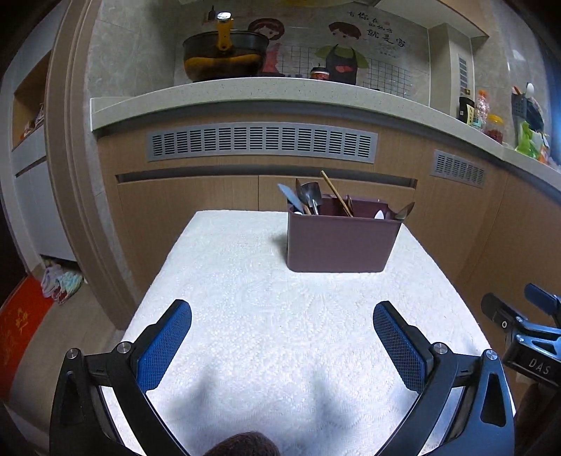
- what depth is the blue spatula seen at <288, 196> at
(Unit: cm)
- around 32.6 cm
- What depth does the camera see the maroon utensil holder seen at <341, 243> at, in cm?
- around 32.2 cm
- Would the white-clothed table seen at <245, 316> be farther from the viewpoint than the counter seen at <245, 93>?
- no
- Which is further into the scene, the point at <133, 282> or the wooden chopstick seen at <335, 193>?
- the point at <133, 282>
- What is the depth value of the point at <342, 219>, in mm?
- around 301 mm
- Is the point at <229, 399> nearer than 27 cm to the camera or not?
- yes
